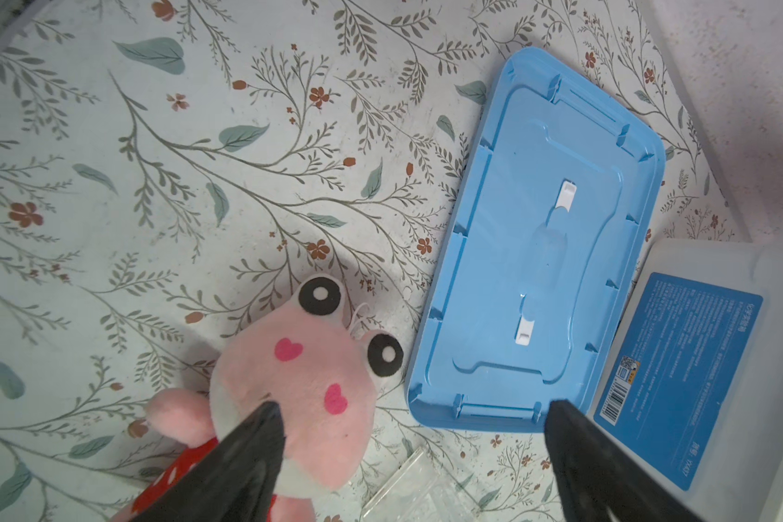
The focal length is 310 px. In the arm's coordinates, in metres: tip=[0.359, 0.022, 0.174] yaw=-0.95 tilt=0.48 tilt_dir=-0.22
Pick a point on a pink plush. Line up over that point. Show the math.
Pink plush: pixel (295, 360)
Where the gripper would land: (342, 284)
Error right in the picture ~ -0.034 m
Error up in the picture ~ -0.026 m
Picture right, in the arm's axes = (cos(yaw), sin(yaw)) = (cos(-0.95), sin(-0.95)) = (0.582, -0.813)
Picture up, in the arm's axes = (-sin(yaw), cos(yaw)) = (0.813, 0.582)
Move = error right * picture right + error up * picture up = -0.034 * (0.582, -0.813) + (-0.026) * (0.813, 0.582) = (-0.041, 0.013) m
Target = tip + move = (0.359, 0.022) + (-0.041, 0.013) = (0.318, 0.035) m
Distance to move = sqrt((-0.041)**2 + 0.013**2) = 0.043 m
Lined up already (within 0.02 m)? 0.043 >= 0.02, so no
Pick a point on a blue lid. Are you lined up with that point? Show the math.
Blue lid: pixel (545, 233)
Where the gripper would land: (342, 284)
Error right in the picture ~ 0.208 m
Error up in the picture ~ 0.025 m
Picture right, in the arm's axes = (cos(yaw), sin(yaw)) = (cos(-0.95), sin(-0.95)) = (0.582, -0.813)
Picture up, in the arm's axes = (-sin(yaw), cos(yaw)) = (0.813, 0.582)
Move = error right * picture right + error up * picture up = 0.208 * (0.582, -0.813) + 0.025 * (0.813, 0.582) = (0.141, -0.155) m
Target = tip + move = (0.359, 0.022) + (0.141, -0.155) = (0.500, -0.133) m
Distance to move = sqrt(0.141**2 + (-0.155)**2) = 0.210 m
Lined up (within 0.02 m)? 0.210 >= 0.02, so no
